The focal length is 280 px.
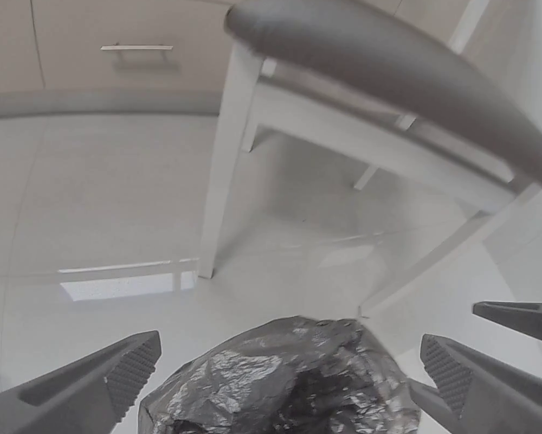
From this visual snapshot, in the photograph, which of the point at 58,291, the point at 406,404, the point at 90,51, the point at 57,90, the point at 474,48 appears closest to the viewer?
the point at 406,404

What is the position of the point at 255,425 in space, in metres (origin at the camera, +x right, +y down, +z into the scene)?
(-0.015, 0.176, 0.205)

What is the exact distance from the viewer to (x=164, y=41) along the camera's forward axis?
0.525 meters

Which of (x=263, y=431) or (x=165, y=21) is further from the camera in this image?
(x=165, y=21)

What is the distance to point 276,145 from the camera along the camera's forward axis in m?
0.787

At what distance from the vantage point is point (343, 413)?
9.62 inches

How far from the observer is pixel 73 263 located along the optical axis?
44.8 centimetres

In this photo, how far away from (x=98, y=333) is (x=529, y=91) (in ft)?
3.998

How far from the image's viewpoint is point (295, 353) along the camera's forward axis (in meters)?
0.226

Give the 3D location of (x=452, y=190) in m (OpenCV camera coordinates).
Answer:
(0.195, -0.027, 0.265)

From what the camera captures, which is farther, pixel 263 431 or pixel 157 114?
pixel 157 114

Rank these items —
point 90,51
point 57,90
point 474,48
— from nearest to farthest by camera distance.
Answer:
point 90,51 → point 57,90 → point 474,48

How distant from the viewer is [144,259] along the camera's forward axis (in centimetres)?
49.7

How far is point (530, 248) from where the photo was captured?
65.6cm

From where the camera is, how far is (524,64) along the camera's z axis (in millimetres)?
585

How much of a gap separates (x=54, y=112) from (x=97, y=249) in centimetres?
45.8

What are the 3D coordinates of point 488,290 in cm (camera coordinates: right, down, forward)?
(65.7, 23.3, 70.0)

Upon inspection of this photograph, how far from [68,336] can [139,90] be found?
1.936 feet

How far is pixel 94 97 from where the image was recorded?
630mm

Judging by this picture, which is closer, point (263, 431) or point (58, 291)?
point (263, 431)

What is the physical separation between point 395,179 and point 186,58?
72.3cm

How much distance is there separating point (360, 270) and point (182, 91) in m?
0.645

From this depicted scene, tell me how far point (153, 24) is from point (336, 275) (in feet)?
2.183
